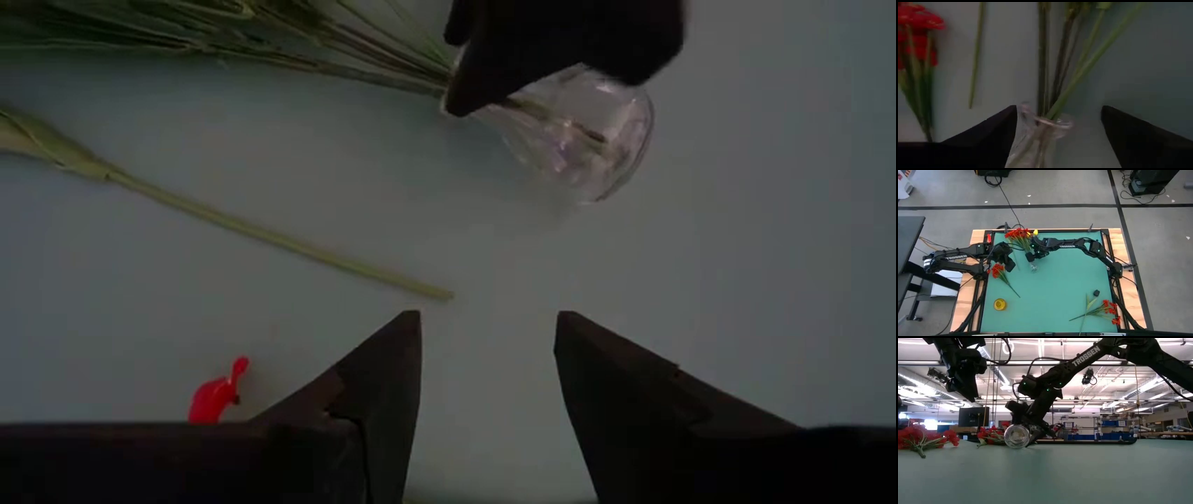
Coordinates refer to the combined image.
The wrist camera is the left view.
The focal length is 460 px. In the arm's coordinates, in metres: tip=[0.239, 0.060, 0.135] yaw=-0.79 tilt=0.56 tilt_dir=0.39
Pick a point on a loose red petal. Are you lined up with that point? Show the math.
Loose red petal: at (217, 399)
Going straight down, the gripper lands at: (408, 334)
Gap right in the image ≈ -0.088 m
Gap up in the image ≈ -0.029 m
Image right, in the arm's axes = (cos(yaw), sin(yaw)) = (cos(-0.79), sin(-0.79)) = (0.704, -0.710)
Image up, in the arm's axes = (-sin(yaw), cos(yaw)) = (0.710, 0.704)
Move = gap right · image right + gap up · image up = -0.088 · (0.704, -0.710) + (-0.029) · (0.710, 0.704) = (-0.083, 0.042) m
Target = tip + move = (0.239, 0.060) + (-0.083, 0.042) = (0.156, 0.102) m
Distance to move = √((-0.083)² + 0.042²) = 0.093 m
Lined up (within 0.02 m)? 0.093 ≥ 0.02, so no
